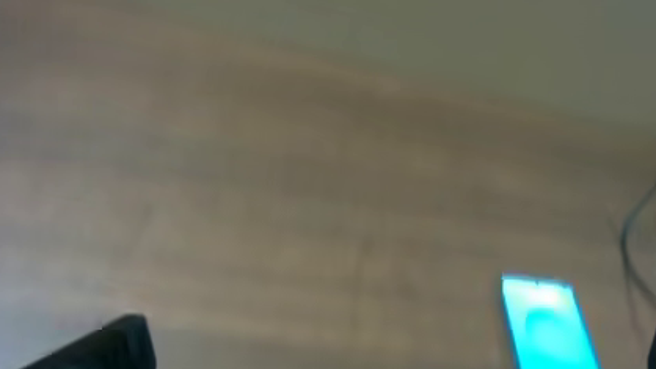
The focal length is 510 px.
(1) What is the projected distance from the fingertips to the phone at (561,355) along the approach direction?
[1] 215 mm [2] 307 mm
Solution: 1
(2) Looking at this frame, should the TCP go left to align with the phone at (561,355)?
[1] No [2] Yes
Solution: 1
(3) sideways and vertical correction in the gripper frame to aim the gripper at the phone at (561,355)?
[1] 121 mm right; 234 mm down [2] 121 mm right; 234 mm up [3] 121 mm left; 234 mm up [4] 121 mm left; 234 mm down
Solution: 1
